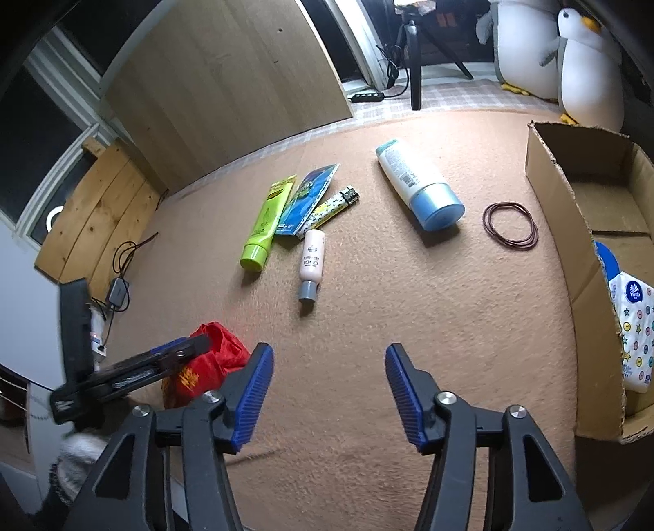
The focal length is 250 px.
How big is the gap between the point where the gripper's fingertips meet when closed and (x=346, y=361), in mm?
67

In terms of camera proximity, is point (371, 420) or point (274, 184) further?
point (274, 184)

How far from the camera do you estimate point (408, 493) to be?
124 mm

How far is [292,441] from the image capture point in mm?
176

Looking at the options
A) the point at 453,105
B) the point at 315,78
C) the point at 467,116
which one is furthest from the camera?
the point at 315,78

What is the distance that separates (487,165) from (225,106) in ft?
1.52

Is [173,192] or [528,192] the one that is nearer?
[528,192]

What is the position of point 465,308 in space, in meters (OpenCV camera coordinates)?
(0.102, 0.018, 0.169)

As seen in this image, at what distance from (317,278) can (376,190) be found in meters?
0.12

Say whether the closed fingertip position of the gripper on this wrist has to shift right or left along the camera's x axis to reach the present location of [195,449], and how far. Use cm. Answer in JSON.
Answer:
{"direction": "left", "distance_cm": 3.7}

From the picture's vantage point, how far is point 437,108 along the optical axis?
29.6cm

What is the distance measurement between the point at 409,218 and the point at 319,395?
0.578 feet

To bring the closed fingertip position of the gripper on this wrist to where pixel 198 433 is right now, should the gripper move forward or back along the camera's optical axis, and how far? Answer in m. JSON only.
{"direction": "back", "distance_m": 0.073}

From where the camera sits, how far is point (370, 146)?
0.30 metres

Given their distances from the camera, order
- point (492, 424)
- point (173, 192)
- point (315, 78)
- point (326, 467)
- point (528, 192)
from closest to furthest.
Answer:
1. point (492, 424)
2. point (326, 467)
3. point (528, 192)
4. point (315, 78)
5. point (173, 192)

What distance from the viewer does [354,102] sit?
1.309ft

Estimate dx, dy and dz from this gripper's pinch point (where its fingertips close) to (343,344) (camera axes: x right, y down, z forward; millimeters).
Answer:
(11, 12, 69)

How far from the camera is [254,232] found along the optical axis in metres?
0.29

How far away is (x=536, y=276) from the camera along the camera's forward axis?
0.15 metres

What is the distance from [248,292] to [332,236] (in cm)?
11.0

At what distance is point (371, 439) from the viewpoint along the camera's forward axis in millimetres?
154

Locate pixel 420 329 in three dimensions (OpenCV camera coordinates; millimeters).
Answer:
(68, 34, 177)

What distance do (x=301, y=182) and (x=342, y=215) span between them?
0.345 ft

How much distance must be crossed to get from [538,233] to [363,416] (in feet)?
0.69

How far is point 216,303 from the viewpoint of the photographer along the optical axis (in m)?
0.29

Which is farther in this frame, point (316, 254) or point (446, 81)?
point (446, 81)

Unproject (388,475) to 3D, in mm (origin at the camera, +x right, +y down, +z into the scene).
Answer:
(42, 134, 136)
